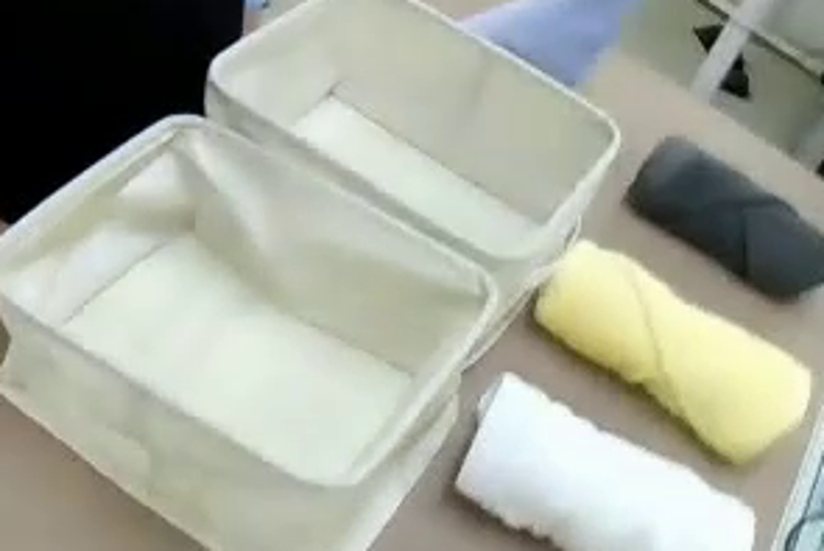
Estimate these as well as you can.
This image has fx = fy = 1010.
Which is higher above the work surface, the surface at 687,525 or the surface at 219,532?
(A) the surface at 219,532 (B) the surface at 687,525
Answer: (B)
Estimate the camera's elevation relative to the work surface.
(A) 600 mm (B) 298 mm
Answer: (A)
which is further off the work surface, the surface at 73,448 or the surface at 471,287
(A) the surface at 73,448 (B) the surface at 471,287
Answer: (B)
